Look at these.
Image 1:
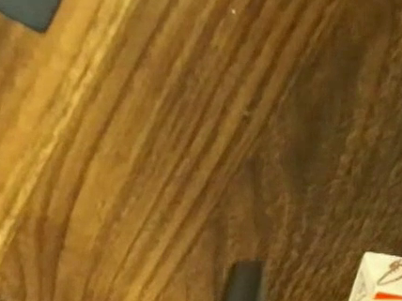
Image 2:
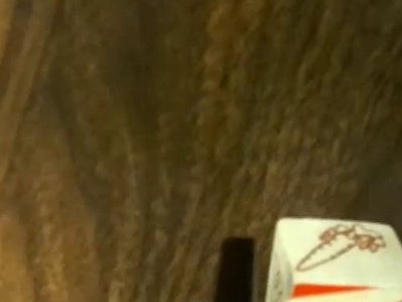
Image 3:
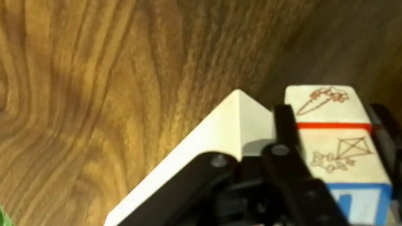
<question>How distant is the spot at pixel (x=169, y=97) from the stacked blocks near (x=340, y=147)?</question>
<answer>~11.4 cm</answer>
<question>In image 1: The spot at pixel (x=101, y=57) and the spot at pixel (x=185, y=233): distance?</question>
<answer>~7.6 cm</answer>
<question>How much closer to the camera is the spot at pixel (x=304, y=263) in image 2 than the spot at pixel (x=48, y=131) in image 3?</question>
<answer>8.9 cm</answer>
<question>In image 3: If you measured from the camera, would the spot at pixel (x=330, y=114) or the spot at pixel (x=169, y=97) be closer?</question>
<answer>the spot at pixel (x=330, y=114)</answer>
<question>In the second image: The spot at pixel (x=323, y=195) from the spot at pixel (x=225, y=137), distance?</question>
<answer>~2.9 cm</answer>
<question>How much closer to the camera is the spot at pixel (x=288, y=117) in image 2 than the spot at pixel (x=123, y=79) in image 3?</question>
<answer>5.8 cm</answer>
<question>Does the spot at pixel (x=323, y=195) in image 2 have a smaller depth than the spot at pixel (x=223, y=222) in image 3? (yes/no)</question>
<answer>no</answer>
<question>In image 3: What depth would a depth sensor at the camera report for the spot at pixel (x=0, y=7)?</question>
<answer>~21.1 cm</answer>
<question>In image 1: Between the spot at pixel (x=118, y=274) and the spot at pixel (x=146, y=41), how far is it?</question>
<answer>~9.9 cm</answer>
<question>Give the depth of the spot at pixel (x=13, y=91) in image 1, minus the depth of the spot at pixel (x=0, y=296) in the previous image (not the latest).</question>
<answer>7.4 cm</answer>
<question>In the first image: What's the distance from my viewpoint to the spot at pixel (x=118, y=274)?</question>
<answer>~29.2 cm</answer>
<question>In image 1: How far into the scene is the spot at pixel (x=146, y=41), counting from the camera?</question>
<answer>~25.3 cm</answer>
